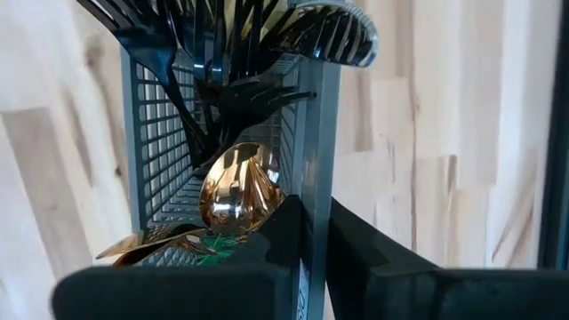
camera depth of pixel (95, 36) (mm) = 259
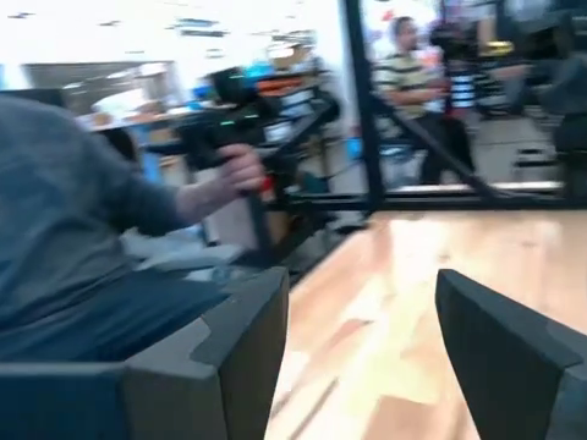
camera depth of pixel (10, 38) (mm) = 3402
